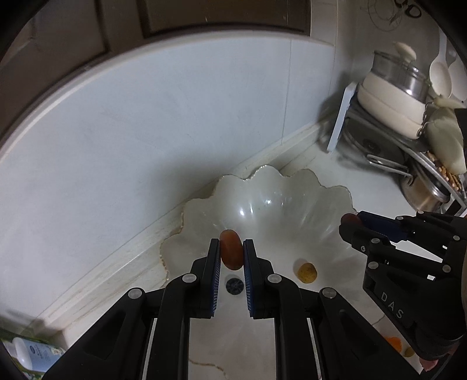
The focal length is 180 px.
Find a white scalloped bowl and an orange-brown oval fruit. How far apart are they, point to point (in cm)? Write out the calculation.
White scalloped bowl: at (291, 217), depth ≈ 26.3 cm
Orange-brown oval fruit: at (231, 243), depth ≈ 11.6 cm
Gap in the image plane ≈ 9.1 cm
Depth gap = 26.3 - 11.6 = 14.7 cm
Total distance = √(gap in the image plane² + depth gap²) = √(9.1² + 14.7²) = 17.3 cm
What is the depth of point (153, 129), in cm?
14.6
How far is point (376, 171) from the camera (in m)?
0.336
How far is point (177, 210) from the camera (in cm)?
23.5
